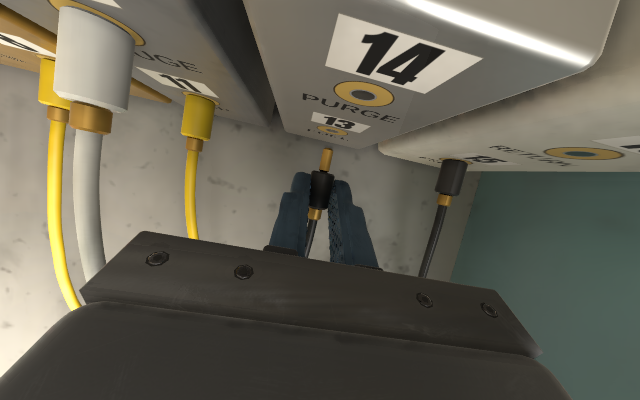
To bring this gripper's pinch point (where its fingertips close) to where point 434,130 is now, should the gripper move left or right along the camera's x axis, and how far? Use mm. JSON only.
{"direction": "right", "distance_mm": 60}

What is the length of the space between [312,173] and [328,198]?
0.019 m

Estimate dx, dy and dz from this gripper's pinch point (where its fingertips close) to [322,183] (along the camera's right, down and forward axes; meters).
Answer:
(0.002, -0.003, -0.011)

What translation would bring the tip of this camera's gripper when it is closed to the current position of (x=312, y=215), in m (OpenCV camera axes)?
(-0.005, 0.018, -0.005)

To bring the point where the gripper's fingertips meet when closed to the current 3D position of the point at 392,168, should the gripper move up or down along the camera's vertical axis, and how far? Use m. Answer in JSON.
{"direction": "up", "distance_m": 0.022}

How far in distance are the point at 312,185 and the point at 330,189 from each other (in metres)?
0.012

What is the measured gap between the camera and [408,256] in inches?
8.76

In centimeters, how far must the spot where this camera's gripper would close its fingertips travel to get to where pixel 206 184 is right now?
10.7

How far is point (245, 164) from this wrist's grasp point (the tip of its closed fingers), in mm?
82

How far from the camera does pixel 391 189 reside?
0.212 metres

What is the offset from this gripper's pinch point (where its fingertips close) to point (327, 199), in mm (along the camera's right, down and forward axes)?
(5, 7, -7)

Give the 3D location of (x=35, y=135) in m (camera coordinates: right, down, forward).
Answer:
(-0.225, -0.051, 0.178)

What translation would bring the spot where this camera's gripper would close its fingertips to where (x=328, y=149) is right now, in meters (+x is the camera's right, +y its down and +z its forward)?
(0.006, -0.025, -0.009)

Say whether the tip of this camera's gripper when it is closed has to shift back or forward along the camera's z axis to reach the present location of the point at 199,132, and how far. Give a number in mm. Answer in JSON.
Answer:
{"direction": "back", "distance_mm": 21}

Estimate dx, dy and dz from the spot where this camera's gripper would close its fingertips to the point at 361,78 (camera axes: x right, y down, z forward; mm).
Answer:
(12, -28, -87)

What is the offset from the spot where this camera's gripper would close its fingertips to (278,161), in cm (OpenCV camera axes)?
(-3.6, -2.7, 4.6)

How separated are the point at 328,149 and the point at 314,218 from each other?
46mm

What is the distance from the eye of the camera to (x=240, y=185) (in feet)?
0.649

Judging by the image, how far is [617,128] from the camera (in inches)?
2.43

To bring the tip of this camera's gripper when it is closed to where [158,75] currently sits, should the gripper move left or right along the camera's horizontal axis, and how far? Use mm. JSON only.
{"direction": "left", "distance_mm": 76}
